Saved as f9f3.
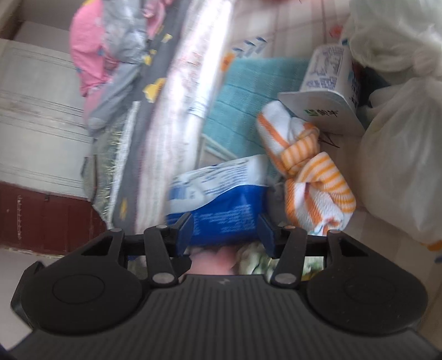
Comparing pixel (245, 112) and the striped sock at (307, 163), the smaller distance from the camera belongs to the striped sock at (307, 163).
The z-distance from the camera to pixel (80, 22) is 61.0 centimetres.
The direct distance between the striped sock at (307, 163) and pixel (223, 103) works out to 16.6 centimetres.
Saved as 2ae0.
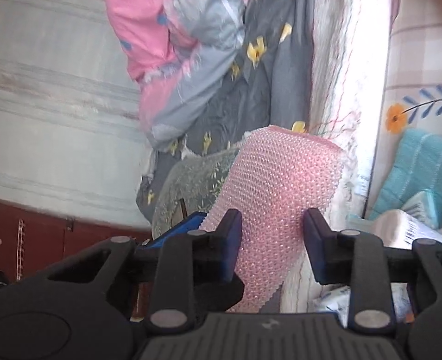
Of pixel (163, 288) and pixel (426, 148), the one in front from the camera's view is pixel (163, 288).
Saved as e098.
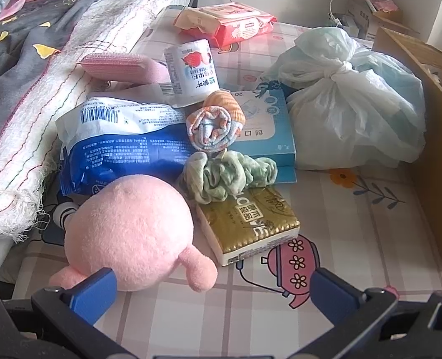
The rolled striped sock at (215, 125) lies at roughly 27.5 centimetres from the camera.
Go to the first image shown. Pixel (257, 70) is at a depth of 23.7 centimetres.
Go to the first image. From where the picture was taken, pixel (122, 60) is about 68.5 centimetres away.
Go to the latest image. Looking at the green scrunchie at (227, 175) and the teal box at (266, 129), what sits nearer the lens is the green scrunchie.
